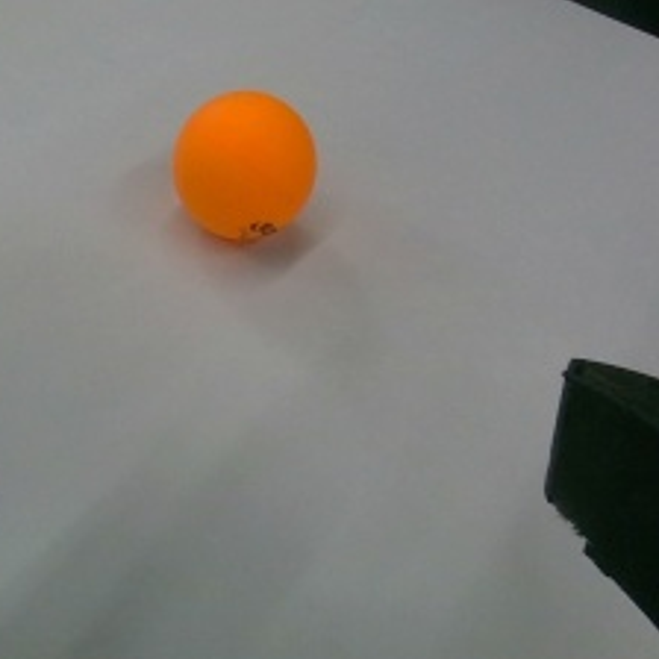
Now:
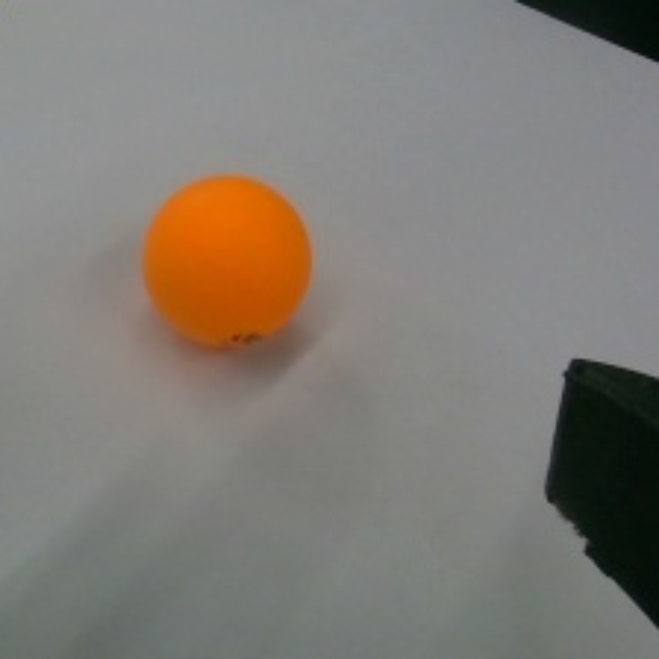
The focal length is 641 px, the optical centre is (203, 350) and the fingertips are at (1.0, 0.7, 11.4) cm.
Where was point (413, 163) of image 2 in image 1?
[406, 102]
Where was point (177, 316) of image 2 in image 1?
[203, 209]
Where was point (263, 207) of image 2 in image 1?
[277, 116]
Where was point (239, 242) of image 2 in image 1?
[258, 142]
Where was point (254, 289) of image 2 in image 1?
[271, 182]
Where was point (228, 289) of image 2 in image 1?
[248, 182]
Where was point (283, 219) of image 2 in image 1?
[295, 127]
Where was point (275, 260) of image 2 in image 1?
[287, 160]
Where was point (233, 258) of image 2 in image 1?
[252, 155]
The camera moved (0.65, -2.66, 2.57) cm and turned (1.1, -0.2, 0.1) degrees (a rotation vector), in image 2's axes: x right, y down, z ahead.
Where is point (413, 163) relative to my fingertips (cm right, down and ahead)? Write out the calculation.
Same point in image 1: (406, 102)
Lens distortion: small
Without the rotation = (406, 102) rotated by (-1.1, 0.2, -0.1) degrees = (407, 115)
Parallax in y = 115 − 163 = -48 px
Pixels from centre = 115 − 350 = -235 px
Depth = (focal length × move down − pixels from centre × move ahead) / parallax = (641 × (-2.66) − (-235) × 2.57) / (-48) = (-1705.06 − (-603.95)) / (-48) = -1101.11 / (-48) = 22.9 cm
Right of the camera = (x − centre x) × depth / focal length = (413 − 203) × 22.9 / 641 = 7.5 cm
Down from the camera = (y − centre y) × depth / focal length = (163 − 350) × 22.9 / 641 = -6.7 cm
From the fingertips = (right, down, depth) − fingertips = (7.5, -6.7, 22.9) − (1.0, 0.7, 11.4) = (6.5, -7.4, 11.5) cm
If I closed now, would that point be between the fingertips? no
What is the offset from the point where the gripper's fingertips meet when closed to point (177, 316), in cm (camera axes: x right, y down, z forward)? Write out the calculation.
Same point in image 1: (203, 209)
Lens distortion: small
Without the rotation = (203, 209) rotated by (-1.1, 0.2, -0.1) degrees = (205, 222)
Parallax in y = 222 − 316 = -94 px
Pixels from centre = 222 − 350 = -128 px
Depth = (focal length × move down − pixels from centre × move ahead) / parallax = (641 × (-2.66) − (-128) × 2.57) / (-94) = (-1705.06 − (-328.96)) / (-94) = -1376.1 / (-94) = 14.6 cm
Right of the camera = (x − centre x) × depth / focal length = (177 − 203) × 14.6 / 641 = -0.6 cm
Down from the camera = (y − centre y) × depth / focal length = (316 − 350) × 14.6 / 641 = -0.8 cm
From the fingertips = (right, down, depth) − fingertips = (-0.6, -0.8, 14.6) − (1.0, 0.7, 11.4) = (-1.6, -1.5, 3.2) cm
If I closed now, would that point be between the fingertips? no
